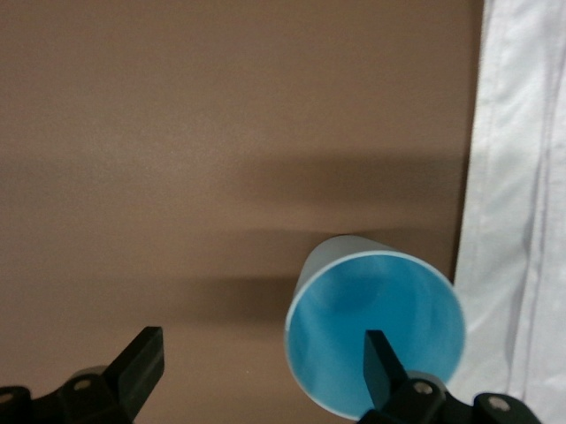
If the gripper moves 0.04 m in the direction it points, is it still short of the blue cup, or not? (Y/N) Y
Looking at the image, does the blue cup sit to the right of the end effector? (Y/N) Y
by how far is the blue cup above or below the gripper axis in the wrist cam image Roughly 0.011 m up.
